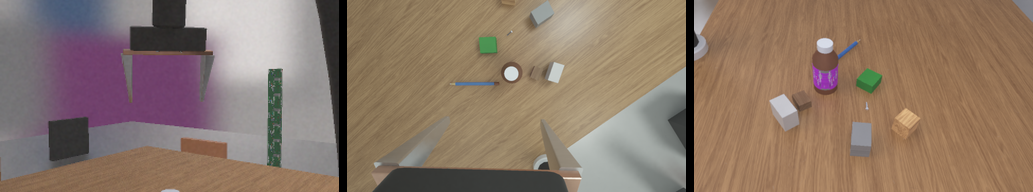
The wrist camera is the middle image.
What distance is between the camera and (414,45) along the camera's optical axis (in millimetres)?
394

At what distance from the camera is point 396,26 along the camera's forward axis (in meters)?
0.383

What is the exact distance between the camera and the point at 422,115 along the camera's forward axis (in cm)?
44.0

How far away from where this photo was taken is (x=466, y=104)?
17.04 inches

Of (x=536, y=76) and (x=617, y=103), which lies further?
(x=617, y=103)

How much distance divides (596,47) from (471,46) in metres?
0.356

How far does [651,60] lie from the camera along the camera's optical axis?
40.7 centimetres

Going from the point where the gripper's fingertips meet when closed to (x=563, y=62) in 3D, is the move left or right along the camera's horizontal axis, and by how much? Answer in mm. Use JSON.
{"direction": "right", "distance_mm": 160}

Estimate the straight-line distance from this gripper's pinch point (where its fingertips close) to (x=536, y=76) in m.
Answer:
0.264

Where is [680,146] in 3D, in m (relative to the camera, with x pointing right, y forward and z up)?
(1.378, 1.169, -0.425)

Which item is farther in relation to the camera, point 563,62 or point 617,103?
point 617,103

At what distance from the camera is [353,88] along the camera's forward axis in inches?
16.54

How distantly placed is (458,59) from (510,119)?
0.239 metres

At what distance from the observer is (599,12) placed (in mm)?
379

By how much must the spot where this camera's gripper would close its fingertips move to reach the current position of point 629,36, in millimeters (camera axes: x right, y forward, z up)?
(343, 234, 196)

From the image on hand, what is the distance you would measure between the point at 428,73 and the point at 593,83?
492mm

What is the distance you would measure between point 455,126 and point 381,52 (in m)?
0.298

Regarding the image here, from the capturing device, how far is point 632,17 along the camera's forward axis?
38.2 cm

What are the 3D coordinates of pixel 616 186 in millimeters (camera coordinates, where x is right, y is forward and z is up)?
(899, 1254, -816)

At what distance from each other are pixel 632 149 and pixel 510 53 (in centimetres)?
138.3

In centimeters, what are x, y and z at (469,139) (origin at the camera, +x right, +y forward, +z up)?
(-15.4, 46.0, -14.5)

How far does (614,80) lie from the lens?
0.419 metres

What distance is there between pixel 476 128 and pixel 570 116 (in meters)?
0.304
